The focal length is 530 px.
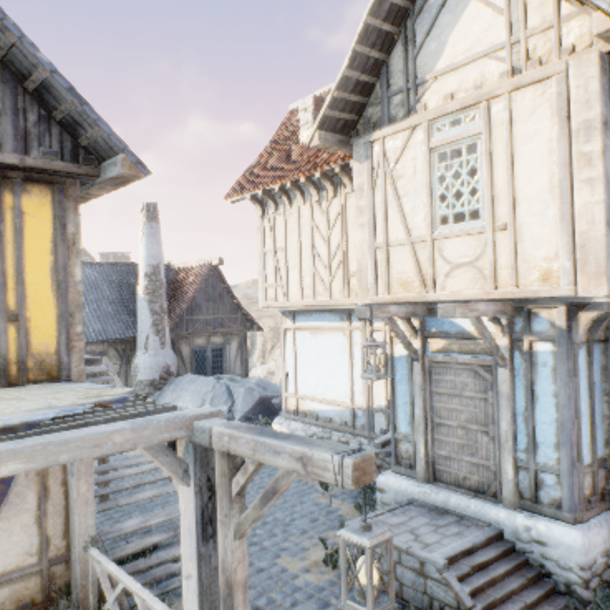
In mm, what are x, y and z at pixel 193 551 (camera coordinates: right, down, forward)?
(-1056, 2278, 4814)

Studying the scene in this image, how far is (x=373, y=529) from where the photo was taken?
12.3 feet

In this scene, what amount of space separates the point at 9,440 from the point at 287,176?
948cm

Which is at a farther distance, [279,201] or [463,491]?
[279,201]

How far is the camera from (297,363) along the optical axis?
1397 cm

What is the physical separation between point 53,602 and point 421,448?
19.6 ft

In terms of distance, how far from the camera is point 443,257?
28.4 ft

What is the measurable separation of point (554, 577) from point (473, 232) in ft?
15.7

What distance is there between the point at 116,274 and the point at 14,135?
609 inches

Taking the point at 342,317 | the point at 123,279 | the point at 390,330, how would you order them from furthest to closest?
the point at 123,279, the point at 342,317, the point at 390,330

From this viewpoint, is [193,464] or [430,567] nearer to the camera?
[193,464]

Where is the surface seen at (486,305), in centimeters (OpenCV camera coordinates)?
(239, 1, 753)

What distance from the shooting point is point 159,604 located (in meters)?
5.45

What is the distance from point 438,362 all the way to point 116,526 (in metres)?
5.66

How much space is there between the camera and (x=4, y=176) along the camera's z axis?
640 cm

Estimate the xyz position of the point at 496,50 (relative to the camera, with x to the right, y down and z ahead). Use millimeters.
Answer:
(2712, -3697, 8128)

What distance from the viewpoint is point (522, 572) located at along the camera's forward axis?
24.5 ft

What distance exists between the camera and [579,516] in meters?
7.58

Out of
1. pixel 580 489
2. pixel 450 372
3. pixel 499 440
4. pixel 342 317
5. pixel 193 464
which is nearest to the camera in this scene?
pixel 193 464

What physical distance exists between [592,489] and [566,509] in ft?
1.96

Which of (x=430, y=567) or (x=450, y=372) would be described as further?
(x=450, y=372)

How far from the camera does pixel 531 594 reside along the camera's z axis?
7.16 meters

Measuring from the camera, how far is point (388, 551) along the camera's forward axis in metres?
3.73
